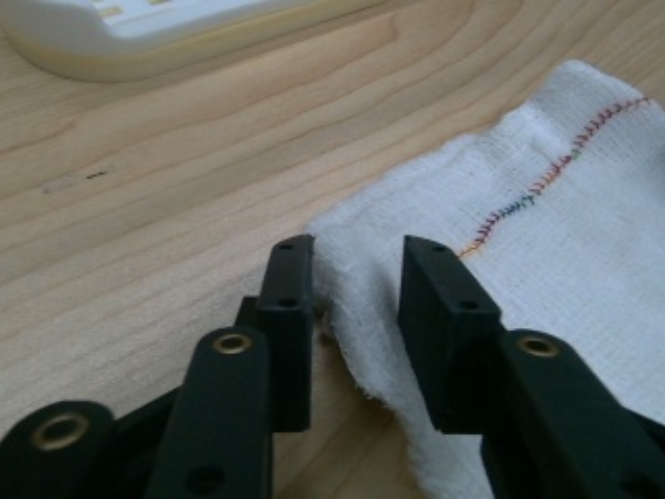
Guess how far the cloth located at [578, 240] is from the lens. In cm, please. Somewhere near 12.8 centimeters.
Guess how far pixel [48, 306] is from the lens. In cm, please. Somewhere near 10.2 centimeters.
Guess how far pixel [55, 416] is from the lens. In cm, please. Somewhere near 5.6 centimeters.
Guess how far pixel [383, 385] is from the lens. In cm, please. Somewhere near 9.2 centimeters.
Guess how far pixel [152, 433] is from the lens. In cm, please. Somewhere near 6.3 centimeters.
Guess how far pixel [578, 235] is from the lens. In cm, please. Somewhere near 12.8 centimeters.
